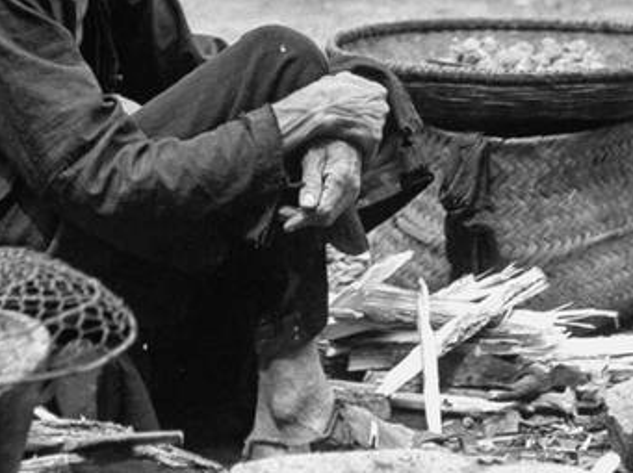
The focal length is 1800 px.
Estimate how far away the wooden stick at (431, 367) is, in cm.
400.8
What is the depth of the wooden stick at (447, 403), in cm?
404.3
